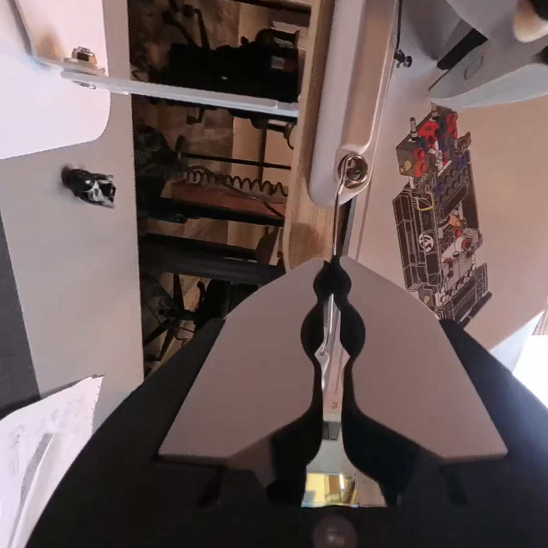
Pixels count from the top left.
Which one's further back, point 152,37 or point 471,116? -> Point 152,37
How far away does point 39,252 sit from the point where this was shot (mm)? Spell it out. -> Two hundred thirty-two millimetres
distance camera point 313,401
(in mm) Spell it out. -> Seventy-two millimetres
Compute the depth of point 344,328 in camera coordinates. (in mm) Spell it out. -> One hundred four millimetres
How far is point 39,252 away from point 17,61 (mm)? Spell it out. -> Ninety-six millimetres
